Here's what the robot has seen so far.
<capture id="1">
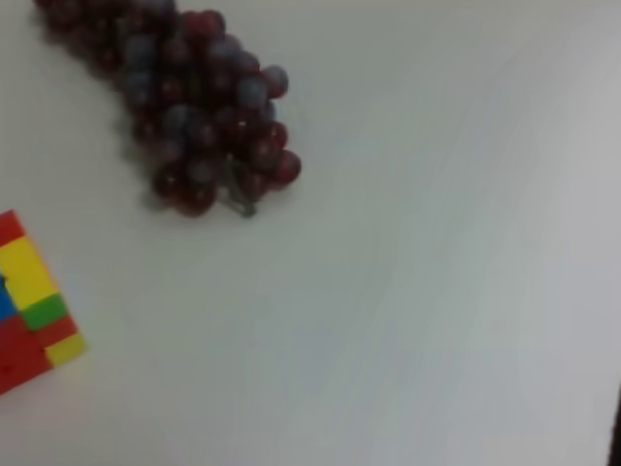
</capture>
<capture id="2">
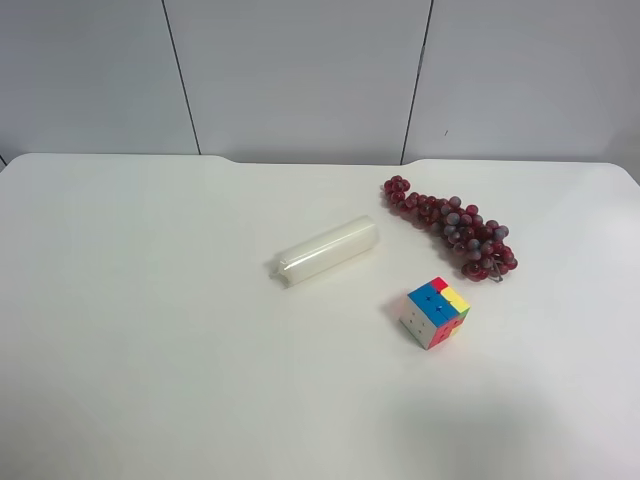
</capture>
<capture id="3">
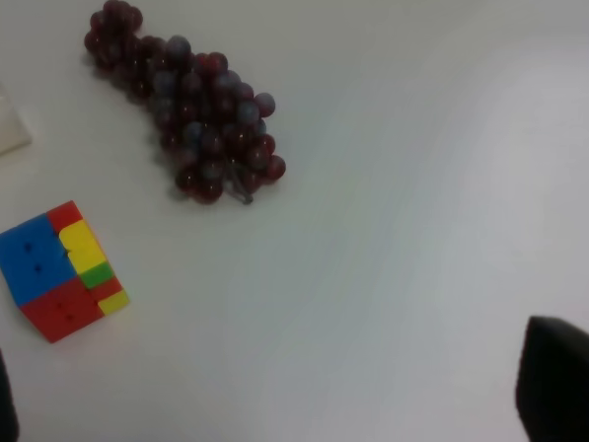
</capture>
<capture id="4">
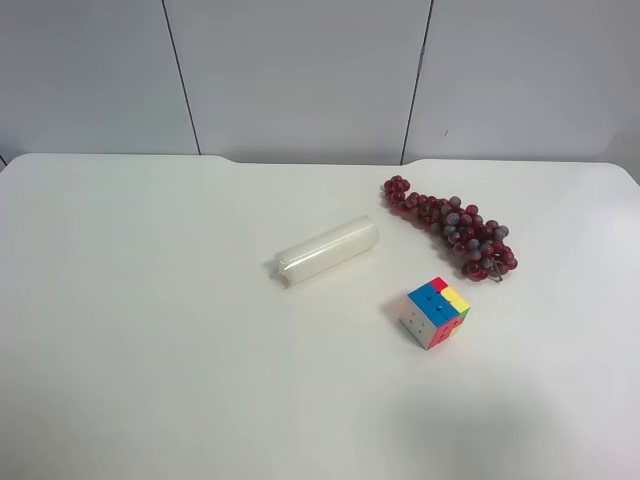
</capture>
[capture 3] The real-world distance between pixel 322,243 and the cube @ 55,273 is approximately 6.9 in.
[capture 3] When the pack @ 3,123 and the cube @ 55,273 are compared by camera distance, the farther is the pack.
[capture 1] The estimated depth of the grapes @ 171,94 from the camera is 17.3 in.
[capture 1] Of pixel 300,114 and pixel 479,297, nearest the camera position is pixel 479,297.
